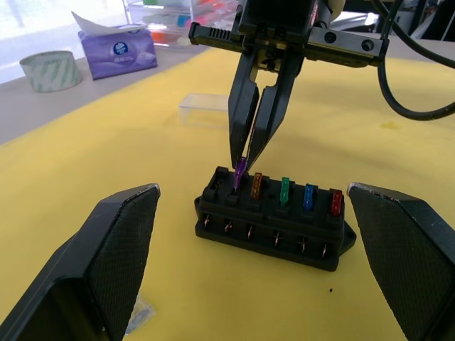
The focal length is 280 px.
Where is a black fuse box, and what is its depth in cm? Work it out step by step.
Location: (313, 237)
Edge pixels: (200, 196), (355, 236)
Size in pixels = √((355 - 200)² + (236 - 196)²) = 160 px
Real size ≈ 10.5 cm
Depth = focal length × real size / size in pixels = 280 × 10.5 / 160 = 18.4 cm
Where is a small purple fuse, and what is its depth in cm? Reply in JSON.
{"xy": [240, 166], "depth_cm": 18.6}
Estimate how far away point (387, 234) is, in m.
0.079
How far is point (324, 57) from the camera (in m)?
0.162
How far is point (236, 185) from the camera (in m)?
0.189
